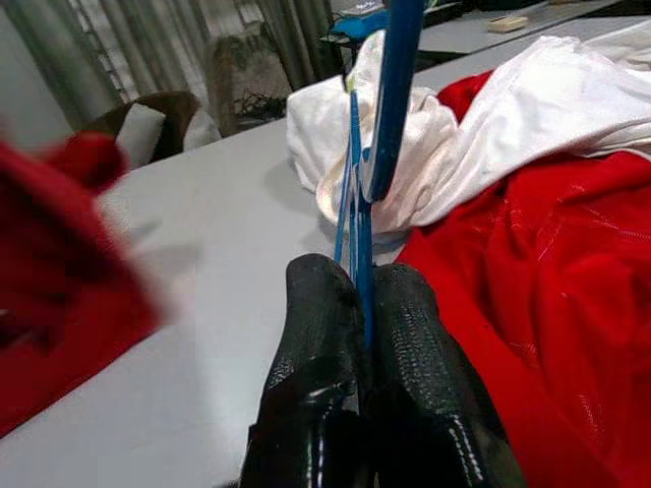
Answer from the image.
the surface at (99, 435) distance from lens: 240 millimeters.
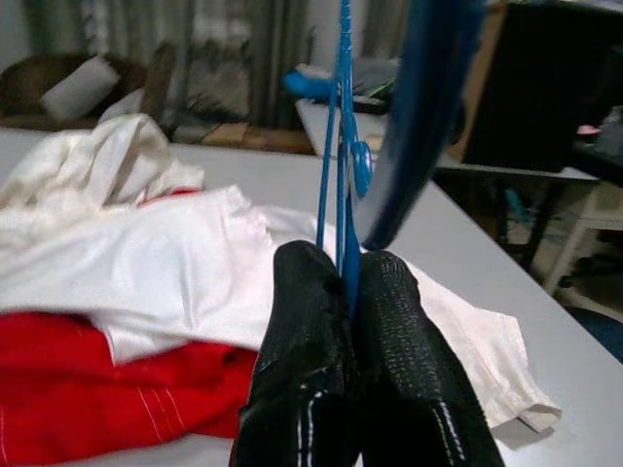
the surface at (437, 122) distance from lens: 46 millimeters.
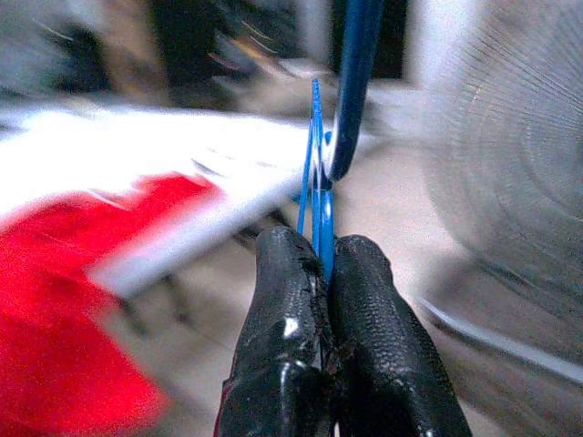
the surface at (82, 360) distance from lens: 238 millimeters.
